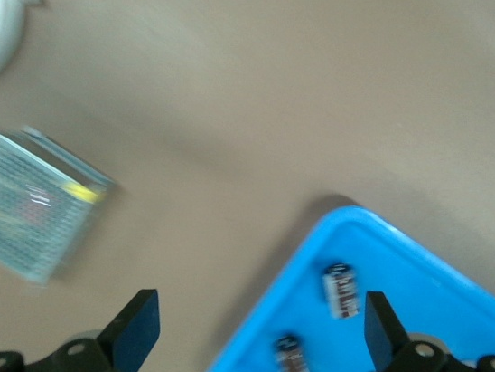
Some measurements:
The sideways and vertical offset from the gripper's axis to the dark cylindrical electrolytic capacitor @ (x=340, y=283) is 6.5 centimetres to the right and 5.7 centimetres down.
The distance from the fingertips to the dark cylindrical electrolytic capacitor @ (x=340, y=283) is 19.2 centimetres.
